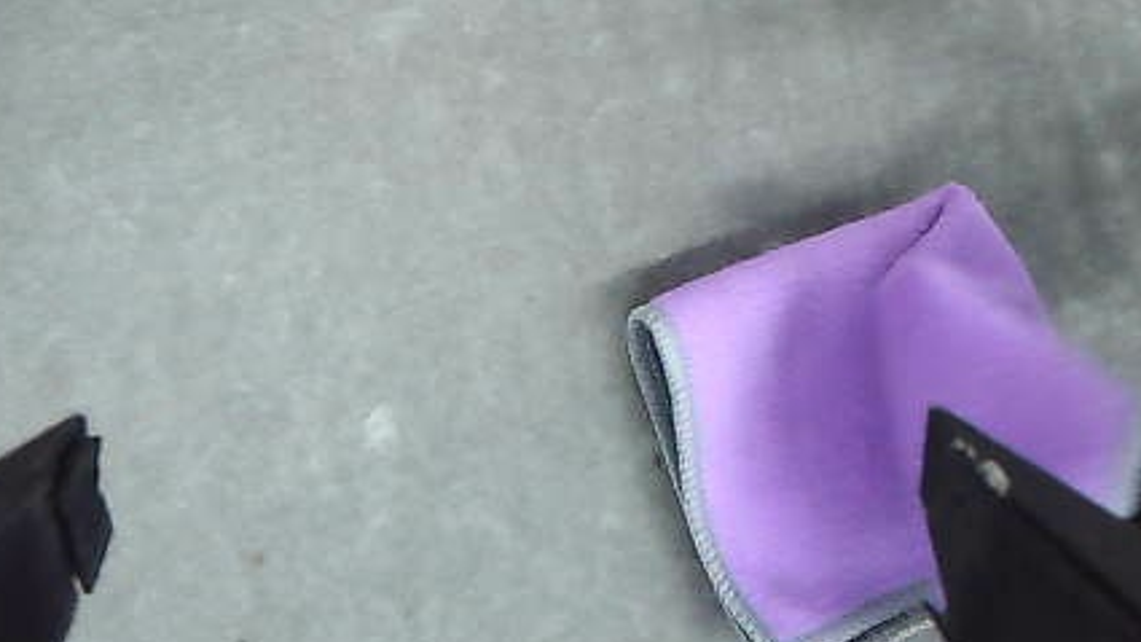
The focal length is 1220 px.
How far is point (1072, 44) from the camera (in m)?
0.402
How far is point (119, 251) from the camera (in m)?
0.307
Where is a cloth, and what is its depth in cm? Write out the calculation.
Location: (790, 372)
Endpoints: (686, 514), (1054, 330)
Size in the image = √((1054 - 686)² + (514 - 330)²) = 411 px
True size ≈ 10.6 cm
Depth = focal length × true size / size in the image = 1220 × 10.6 / 411 = 31.5 cm
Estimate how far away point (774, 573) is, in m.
0.339
